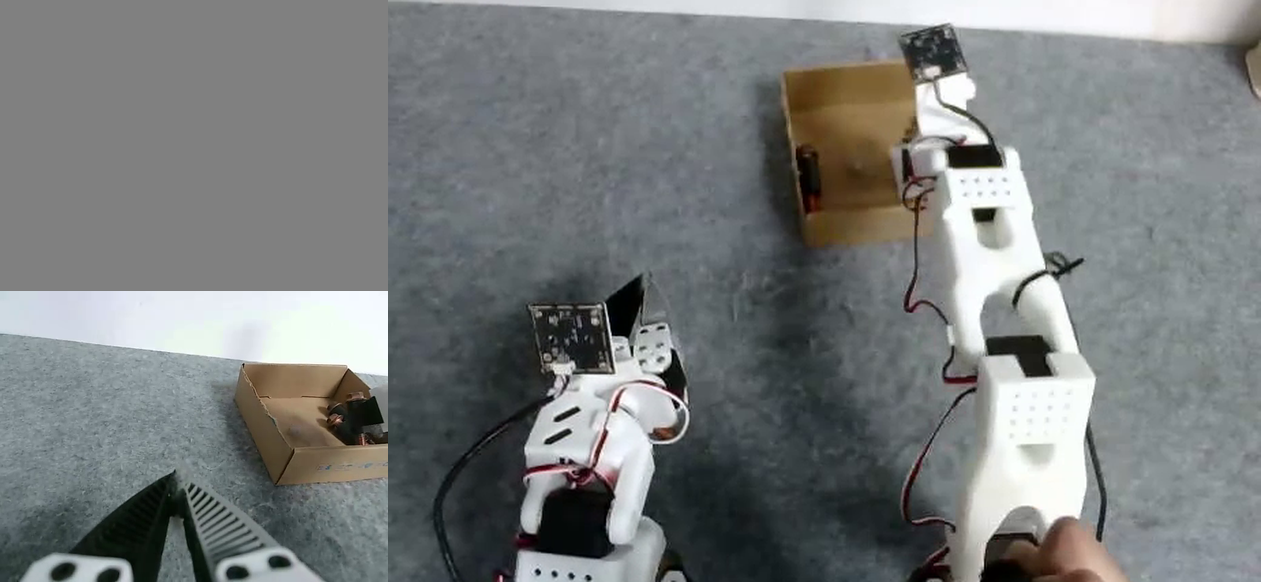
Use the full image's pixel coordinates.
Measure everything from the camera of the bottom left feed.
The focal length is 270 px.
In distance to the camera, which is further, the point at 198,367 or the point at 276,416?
the point at 198,367

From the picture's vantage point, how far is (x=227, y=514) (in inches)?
3.67

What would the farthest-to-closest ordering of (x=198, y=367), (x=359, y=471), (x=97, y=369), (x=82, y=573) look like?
1. (x=198, y=367)
2. (x=97, y=369)
3. (x=359, y=471)
4. (x=82, y=573)

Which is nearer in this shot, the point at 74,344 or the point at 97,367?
the point at 97,367

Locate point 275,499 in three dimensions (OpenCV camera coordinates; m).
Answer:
(0.077, 0.059, 0.257)

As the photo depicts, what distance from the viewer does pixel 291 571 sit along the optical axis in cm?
6.8

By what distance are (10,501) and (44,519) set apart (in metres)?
0.036

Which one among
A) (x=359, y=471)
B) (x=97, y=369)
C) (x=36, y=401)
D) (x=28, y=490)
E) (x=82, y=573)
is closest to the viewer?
(x=82, y=573)

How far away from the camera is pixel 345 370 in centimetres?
36.8

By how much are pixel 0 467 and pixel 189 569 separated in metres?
0.193

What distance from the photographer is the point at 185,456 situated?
0.284m

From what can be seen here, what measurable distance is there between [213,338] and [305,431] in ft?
0.688

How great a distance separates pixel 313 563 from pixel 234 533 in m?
0.169

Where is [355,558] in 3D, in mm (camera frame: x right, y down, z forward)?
(131, 99, 222)

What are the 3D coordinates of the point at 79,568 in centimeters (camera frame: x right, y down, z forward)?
(-2.9, 3.3, 6.9)

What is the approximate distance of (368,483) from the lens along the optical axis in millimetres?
285

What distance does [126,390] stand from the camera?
0.360m

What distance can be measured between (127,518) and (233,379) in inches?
13.62

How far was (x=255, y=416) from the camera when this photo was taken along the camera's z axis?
0.996ft

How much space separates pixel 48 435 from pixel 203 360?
10.24 inches

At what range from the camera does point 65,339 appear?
0.439m

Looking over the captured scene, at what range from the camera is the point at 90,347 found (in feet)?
1.418

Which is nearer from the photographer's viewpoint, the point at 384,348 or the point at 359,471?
the point at 359,471
